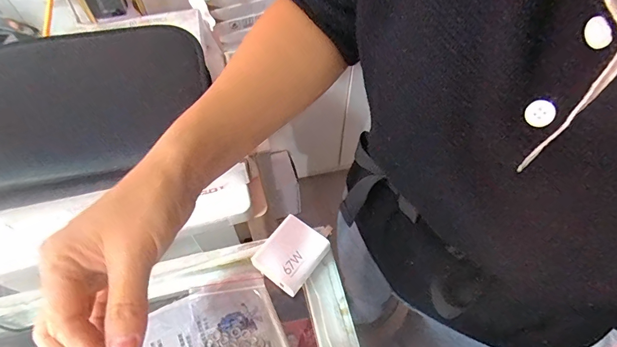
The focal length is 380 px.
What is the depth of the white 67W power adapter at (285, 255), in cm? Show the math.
Opposite edges: (313, 228), (272, 281)
Real span ≈ 6.3 cm
Apparent span = √((313 − 272)² + (281 − 228)²) = 67 px
Distance from the camera = focal length × real span ÷ apparent span = 380 × 6.3 ÷ 67 = 35.7 cm
